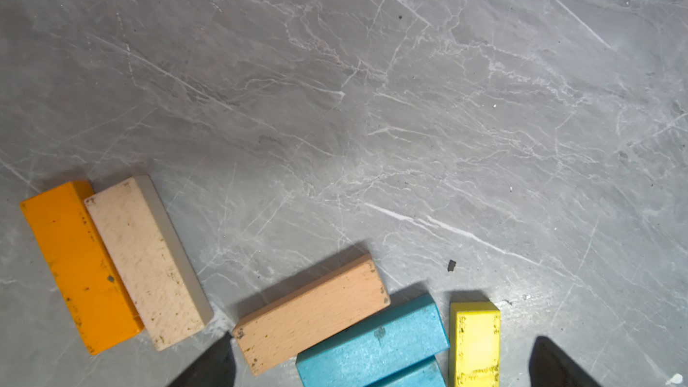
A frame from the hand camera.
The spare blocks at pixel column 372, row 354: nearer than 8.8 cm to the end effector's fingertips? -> nope
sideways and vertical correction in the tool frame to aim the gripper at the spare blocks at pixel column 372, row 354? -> 0.8 cm left; 9.2 cm down
